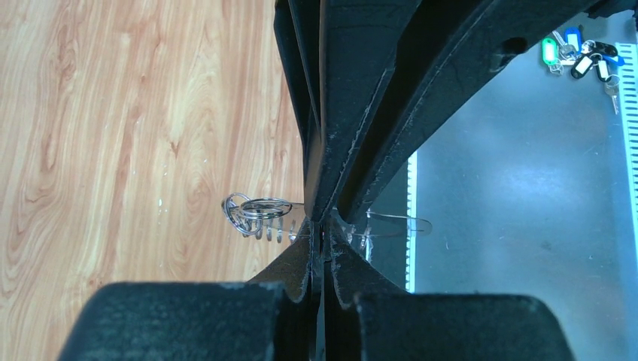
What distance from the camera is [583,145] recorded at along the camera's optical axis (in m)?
0.50

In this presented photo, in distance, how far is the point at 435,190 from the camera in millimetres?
461

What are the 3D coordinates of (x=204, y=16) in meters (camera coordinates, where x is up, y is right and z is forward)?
(0.247, -0.178, 0.475)

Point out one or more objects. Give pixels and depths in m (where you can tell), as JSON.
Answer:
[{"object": "grey metal sheet", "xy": [511, 210], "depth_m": 0.467}, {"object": "keyring", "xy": [256, 212]}]

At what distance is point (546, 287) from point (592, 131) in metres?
0.26

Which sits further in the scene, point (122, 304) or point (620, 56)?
point (620, 56)

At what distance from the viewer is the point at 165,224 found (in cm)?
42.0

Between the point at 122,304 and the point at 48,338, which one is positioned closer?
the point at 122,304

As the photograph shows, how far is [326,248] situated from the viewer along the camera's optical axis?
102 mm

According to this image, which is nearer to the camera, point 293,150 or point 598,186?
point 293,150

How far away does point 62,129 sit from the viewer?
1.401 ft

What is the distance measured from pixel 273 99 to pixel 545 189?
421 mm

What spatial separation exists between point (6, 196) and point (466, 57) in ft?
1.80

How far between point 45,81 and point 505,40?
0.57 metres

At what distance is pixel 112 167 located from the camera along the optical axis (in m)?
0.42

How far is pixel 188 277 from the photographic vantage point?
41.2cm

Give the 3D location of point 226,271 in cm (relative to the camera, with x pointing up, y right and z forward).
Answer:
(-11.2, -12.6, 41.8)

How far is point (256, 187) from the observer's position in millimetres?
439
